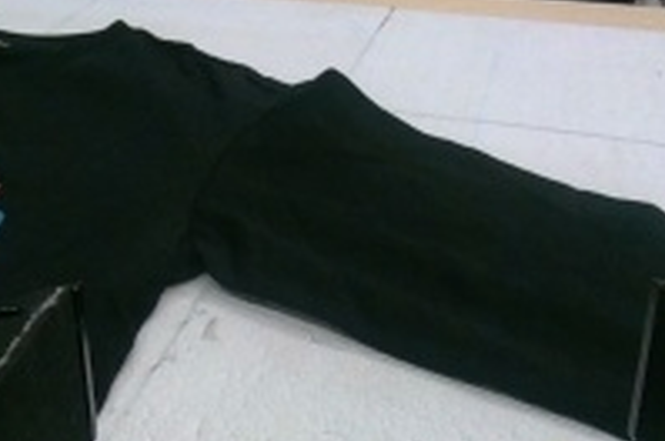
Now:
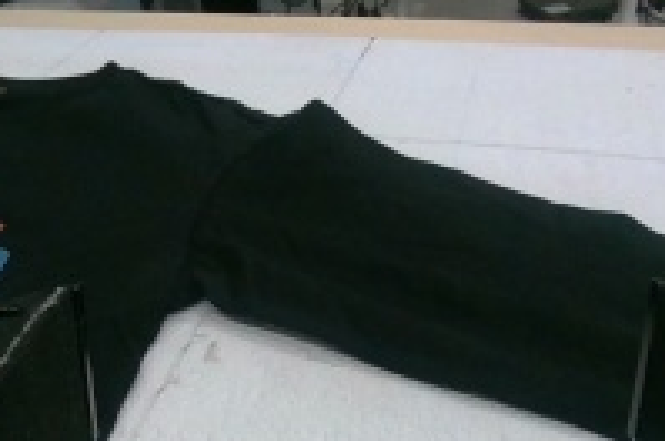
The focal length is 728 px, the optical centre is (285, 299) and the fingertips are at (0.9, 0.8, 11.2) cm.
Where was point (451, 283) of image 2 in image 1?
[465, 268]
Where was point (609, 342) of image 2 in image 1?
[627, 337]
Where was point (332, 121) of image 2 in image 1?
[347, 93]
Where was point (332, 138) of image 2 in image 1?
[347, 110]
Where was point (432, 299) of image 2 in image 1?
[444, 284]
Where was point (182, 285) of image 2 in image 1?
[182, 257]
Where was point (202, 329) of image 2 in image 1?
[201, 304]
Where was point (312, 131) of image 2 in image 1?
[326, 102]
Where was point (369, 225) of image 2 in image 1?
[381, 203]
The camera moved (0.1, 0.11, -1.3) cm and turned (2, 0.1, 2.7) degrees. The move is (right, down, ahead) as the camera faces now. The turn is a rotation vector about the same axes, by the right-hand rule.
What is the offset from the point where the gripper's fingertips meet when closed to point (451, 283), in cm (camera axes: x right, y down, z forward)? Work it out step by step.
Match in image 1: (465, 268)
Lens distortion: small
Without the rotation = (465, 268) rotated by (-2, -0.1, -2.7) degrees = (462, 285)
Disparity in x = 462 - 451 = 11 px
Pixels from centre = 462 - 285 = 177 px
Depth = (focal length * move right - pixels from centre * move ahead) / disparity = (728 * 0.1 - 177 * (-1.3)) / 11 = (72.8 - (-230.1)) / 11 = 302.9 / 11 = 27.5 cm
Right of the camera = (x - centre x) * depth / focal length = (451 - 285) * 27.5 / 728 = 6.3 cm
Down from the camera = (y - centre y) * depth / focal length = (283 - 299) * 27.5 / 728 = -0.6 cm
Offset = (right, down, depth) - fingertips = (6.3, -0.6, 27.5) - (0.9, 0.8, 11.2) = (5.4, -1.4, 16.3) cm
Is that point where the fingertips would close? no
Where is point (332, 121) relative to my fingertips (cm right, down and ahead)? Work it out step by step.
Match in image 1: (347, 93)
Lens distortion: small
Without the rotation = (347, 93) rotated by (-2, -0.1, -2.7) degrees = (336, 118)
Disparity in x = 336 - 332 = 4 px, too small to triangulate
Depth: about 34.7 cm
Right of the camera = (x - centre x) * depth / focal length = (332 - 285) * 34.7 / 728 = 2.2 cm
Down from the camera = (y - centre y) * depth / focal length = (121 - 299) * 34.7 / 728 = -8.5 cm
Offset = (right, down, depth) - fingertips = (2.2, -8.5, 34.7) - (0.9, 0.8, 11.2) = (1.3, -9.3, 23.5) cm
Is that point where the fingertips would close? no
